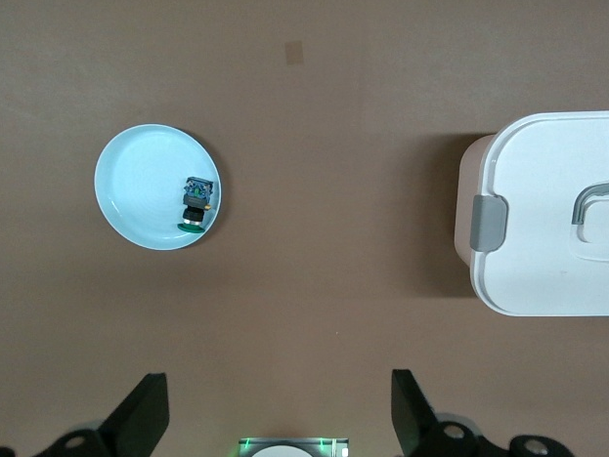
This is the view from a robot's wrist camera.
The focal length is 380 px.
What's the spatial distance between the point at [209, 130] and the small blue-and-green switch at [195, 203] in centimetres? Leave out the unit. 10.9
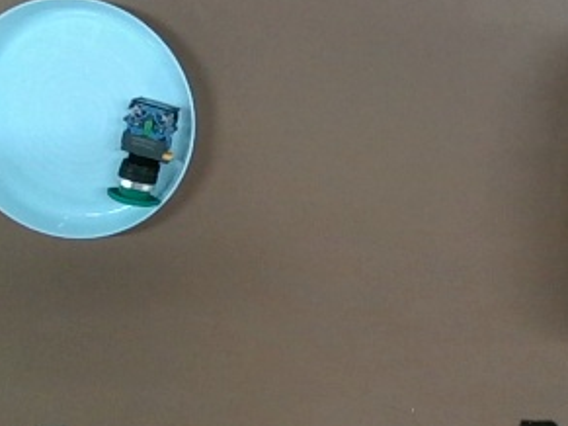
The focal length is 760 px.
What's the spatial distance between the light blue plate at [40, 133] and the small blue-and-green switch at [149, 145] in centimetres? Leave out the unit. 10.1
